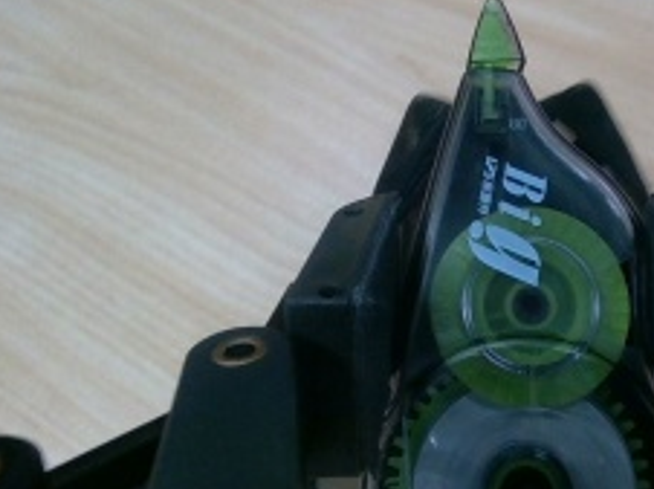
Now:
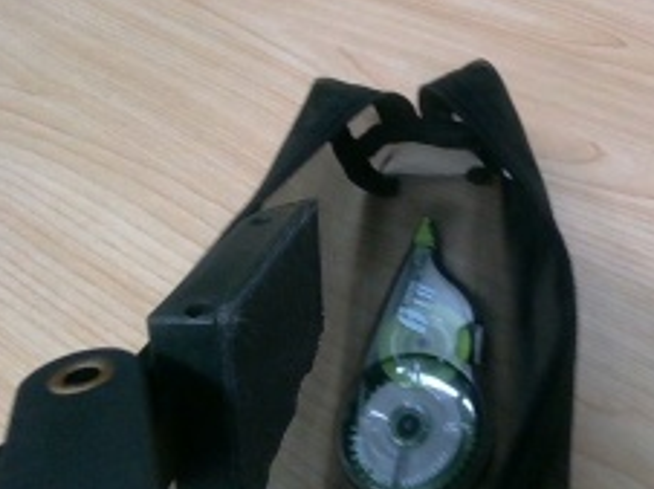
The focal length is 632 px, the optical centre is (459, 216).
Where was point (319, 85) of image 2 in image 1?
[418, 102]
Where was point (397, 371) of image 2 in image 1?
moved
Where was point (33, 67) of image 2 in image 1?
[70, 59]
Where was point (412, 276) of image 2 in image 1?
moved
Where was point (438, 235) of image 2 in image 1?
moved
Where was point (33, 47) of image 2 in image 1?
[68, 37]
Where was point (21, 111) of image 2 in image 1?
[60, 104]
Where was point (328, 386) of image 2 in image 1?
hidden
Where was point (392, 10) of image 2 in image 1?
[451, 17]
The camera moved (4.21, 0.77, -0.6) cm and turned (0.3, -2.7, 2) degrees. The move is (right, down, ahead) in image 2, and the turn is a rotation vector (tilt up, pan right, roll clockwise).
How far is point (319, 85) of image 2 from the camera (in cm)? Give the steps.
Same point in image 1: (418, 102)
Lens distortion: small
With the camera's turn undone = (418, 102) rotated by (-0.3, 2.7, -2) degrees = (444, 107)
Shift in x = 444 - 319 = 125 px
Pixels from centre = 444 - 459 = -15 px
Depth = (focal length * move right - pixels from centre * move ahead) / shift = (632 * 4.21 - (-15) * (-0.6)) / 125 = (2660.72 - 9) / 125 = 2651.72 / 125 = 21.2 cm
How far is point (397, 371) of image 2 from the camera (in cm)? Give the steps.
Same point in image 1: it moved, so can't triangulate
Depth by eye ~ 20.4 cm
